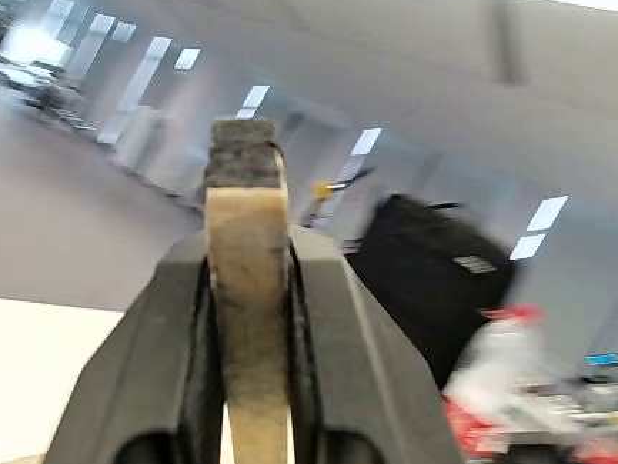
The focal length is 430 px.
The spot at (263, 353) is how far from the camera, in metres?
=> 0.079 m
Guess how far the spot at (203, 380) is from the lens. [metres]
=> 0.064 m
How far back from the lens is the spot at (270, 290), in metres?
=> 0.073 m
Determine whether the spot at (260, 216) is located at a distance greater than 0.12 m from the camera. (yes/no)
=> No
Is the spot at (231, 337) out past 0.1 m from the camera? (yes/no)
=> No
